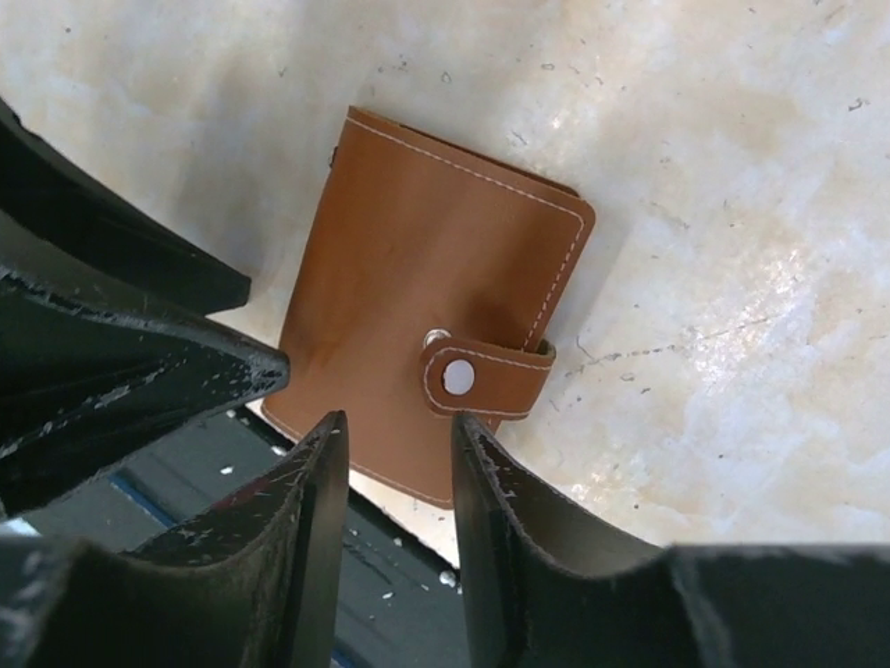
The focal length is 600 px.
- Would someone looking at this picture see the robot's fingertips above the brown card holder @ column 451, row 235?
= no
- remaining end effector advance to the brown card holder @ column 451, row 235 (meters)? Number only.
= 0.050
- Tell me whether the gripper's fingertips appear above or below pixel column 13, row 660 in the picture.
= above
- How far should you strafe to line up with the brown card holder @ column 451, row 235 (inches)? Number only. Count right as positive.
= 0.5
